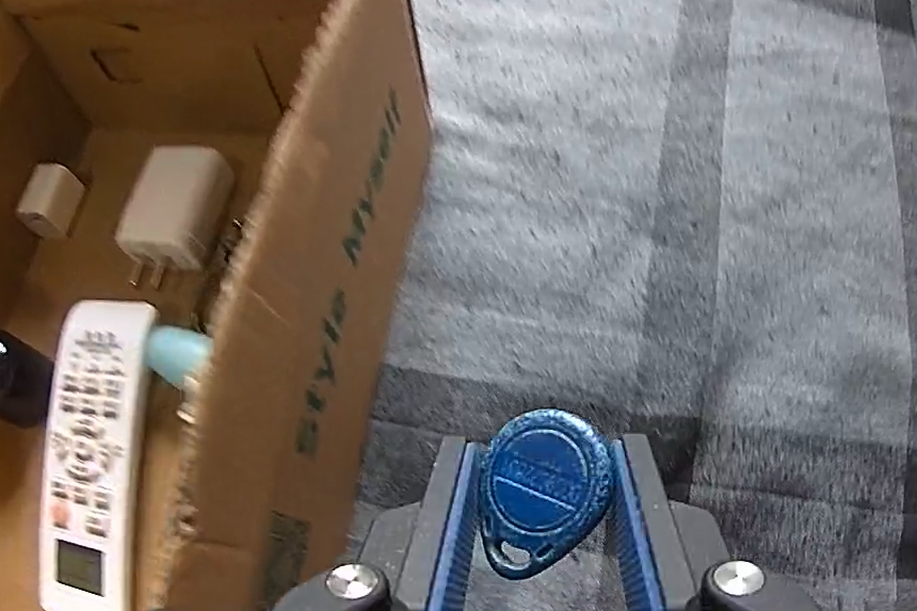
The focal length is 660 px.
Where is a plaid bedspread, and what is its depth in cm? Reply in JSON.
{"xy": [808, 185], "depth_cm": 27.9}
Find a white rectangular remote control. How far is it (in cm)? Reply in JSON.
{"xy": [91, 453], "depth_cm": 20.6}
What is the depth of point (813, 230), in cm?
26.9
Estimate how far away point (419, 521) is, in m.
0.10
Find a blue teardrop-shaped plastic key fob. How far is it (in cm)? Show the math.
Pixel: (547, 478)
Endpoints: (545, 409), (545, 567)
Size in the image = 567 - 409 = 158 px
Physical size ≈ 3.0 cm
Depth = focal length × physical size / size in the image = 660 × 3.0 / 158 = 12.5 cm
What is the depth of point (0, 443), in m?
0.23
